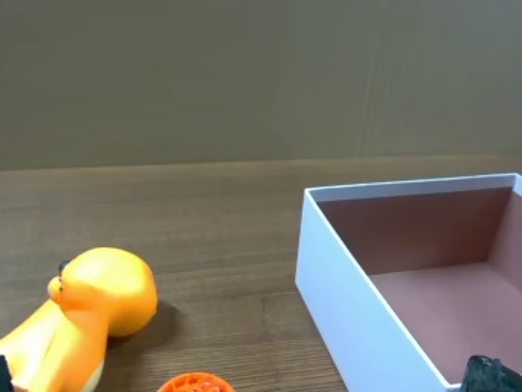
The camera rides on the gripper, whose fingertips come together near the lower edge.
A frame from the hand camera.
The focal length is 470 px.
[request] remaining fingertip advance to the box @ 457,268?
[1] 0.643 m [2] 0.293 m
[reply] [2]
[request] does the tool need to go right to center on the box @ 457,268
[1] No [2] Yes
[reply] [2]
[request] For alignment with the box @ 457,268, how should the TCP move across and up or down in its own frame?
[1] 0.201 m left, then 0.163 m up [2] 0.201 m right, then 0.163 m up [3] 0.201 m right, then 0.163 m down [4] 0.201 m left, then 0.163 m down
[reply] [3]
